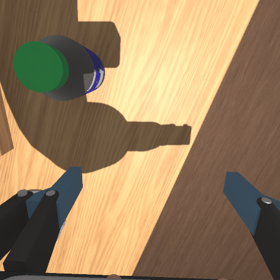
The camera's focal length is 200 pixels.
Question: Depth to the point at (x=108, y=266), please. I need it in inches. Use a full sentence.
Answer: From the viewpoint of this photo, the point at (x=108, y=266) is 13.8 inches away.

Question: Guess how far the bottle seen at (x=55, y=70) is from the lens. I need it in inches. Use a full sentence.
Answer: The bottle seen at (x=55, y=70) appears at a camera distance of 4.9 inches.

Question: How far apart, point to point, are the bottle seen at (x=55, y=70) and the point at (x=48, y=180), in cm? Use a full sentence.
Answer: The distance from the bottle seen at (x=55, y=70) to the point at (x=48, y=180) is 21.3 centimeters.

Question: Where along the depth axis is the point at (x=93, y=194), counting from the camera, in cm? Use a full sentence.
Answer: The distance from the camera to the point at (x=93, y=194) is 30.5 centimeters.

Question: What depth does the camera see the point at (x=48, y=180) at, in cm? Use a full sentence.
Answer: The point at (x=48, y=180) lies at roughly 29.4 centimeters from the camera.

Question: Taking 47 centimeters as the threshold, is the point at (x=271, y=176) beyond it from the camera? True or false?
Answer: true

